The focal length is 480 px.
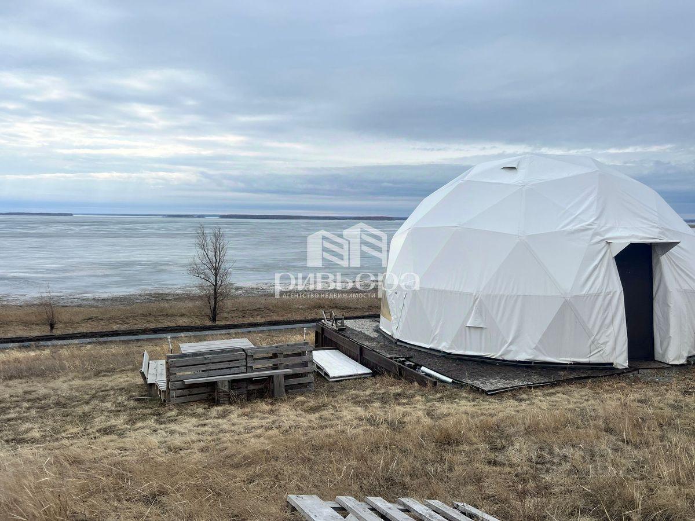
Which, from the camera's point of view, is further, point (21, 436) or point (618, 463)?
point (21, 436)

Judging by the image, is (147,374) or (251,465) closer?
(251,465)

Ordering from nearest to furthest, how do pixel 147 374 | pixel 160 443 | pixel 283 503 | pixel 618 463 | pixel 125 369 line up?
pixel 283 503
pixel 618 463
pixel 160 443
pixel 147 374
pixel 125 369

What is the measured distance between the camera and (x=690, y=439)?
20.8 feet

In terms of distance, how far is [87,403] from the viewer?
10664mm

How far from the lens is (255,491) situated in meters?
5.11

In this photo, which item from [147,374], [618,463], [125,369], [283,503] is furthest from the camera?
[125,369]

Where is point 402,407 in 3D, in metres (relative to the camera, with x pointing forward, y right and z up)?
(9.17, 1.05, -2.78)

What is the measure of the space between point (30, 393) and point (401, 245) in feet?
34.5

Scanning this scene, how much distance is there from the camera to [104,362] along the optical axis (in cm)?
1511

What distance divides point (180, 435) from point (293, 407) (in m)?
2.47

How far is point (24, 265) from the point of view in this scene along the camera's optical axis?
195 feet

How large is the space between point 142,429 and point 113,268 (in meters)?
54.0

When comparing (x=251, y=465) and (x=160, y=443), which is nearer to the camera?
(x=251, y=465)

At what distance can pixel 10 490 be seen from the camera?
5047 millimetres

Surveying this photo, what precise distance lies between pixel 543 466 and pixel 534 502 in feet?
3.63

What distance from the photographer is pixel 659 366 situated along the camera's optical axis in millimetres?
11828

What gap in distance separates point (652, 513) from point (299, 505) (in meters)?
3.14

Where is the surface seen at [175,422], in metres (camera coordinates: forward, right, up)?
(9.06, -3.22, -3.03)

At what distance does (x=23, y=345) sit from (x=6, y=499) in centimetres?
1712

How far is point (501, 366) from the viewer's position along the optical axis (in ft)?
39.2

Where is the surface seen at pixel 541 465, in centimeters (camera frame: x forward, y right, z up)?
(577, 231, -244)

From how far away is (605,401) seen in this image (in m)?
9.05
